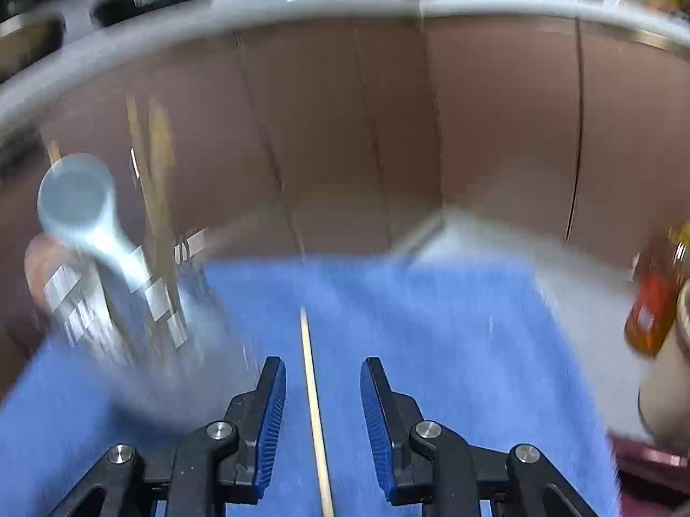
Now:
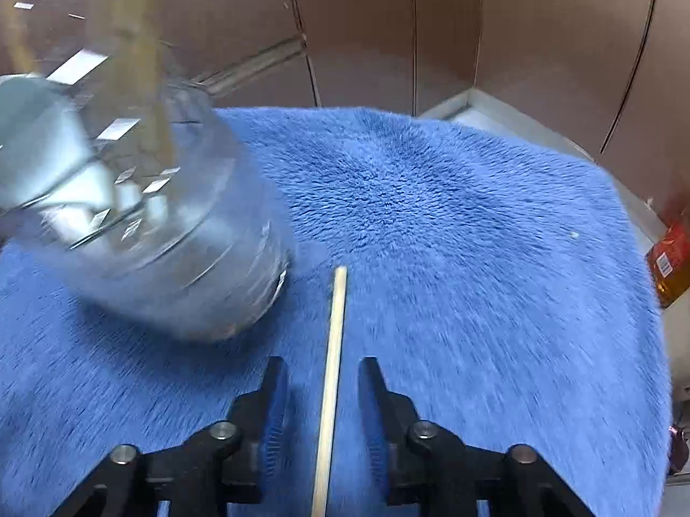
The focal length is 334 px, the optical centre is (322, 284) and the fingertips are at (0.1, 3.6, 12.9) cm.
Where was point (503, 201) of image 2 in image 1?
[430, 319]
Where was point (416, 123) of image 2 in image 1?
[362, 269]
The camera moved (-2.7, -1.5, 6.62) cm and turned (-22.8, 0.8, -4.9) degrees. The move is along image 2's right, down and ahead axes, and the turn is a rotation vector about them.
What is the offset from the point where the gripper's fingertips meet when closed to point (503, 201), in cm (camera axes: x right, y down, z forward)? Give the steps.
Match in image 1: (430, 319)
Lens distortion: too large to triangulate
Depth by eye: about 17.3 cm
Right of the camera: about 10.8 cm
Down from the camera: about -4.9 cm
From the fingertips = (right, down, depth) - fingertips = (10.8, -4.9, 17.3) - (0.1, 3.6, 12.9) = (10.7, -8.5, 4.4) cm
Would the fingertips close on that exact spot? no
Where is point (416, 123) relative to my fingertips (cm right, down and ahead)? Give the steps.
Match in image 1: (362, 269)
Lens distortion: too large to triangulate
Depth by eye: about 21.1 cm
Right of the camera: about 6.7 cm
Down from the camera: about -11.4 cm
From the fingertips = (right, down, depth) - fingertips = (6.7, -11.4, 21.1) - (0.1, 3.6, 12.9) = (6.6, -15.0, 8.2) cm
Would the fingertips close on that exact spot? no
